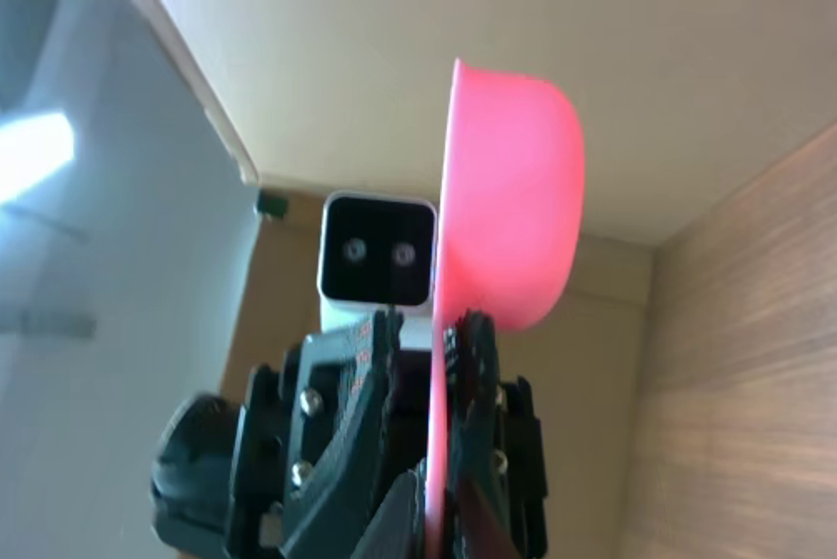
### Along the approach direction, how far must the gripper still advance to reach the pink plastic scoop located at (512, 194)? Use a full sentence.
The fingertips would draw even with the pink plastic scoop located at (512, 194) after a forward move of 0.044 m.

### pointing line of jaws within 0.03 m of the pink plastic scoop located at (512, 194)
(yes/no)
no

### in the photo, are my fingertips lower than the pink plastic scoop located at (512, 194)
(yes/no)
Yes.

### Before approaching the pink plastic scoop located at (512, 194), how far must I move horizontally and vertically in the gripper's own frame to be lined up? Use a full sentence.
The alignment correction needed for the pink plastic scoop located at (512, 194) in the tool frame is 0.016 m to the right and 0.043 m up.

